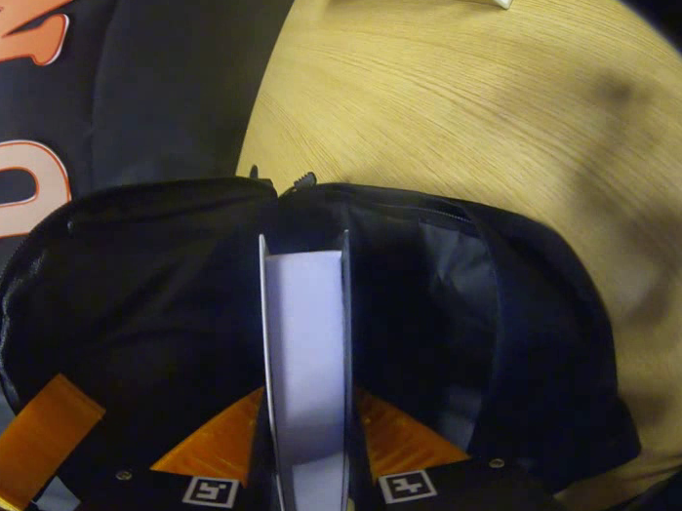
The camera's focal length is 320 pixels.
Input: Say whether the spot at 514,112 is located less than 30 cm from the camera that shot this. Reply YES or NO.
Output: YES
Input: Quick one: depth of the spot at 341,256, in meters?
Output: 0.108 m
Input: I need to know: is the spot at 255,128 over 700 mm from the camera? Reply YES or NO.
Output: NO
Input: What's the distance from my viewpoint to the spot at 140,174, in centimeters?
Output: 52.0 cm
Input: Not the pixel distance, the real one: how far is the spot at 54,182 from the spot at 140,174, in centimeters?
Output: 19.4 cm
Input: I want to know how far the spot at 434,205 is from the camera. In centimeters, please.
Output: 17.5 cm
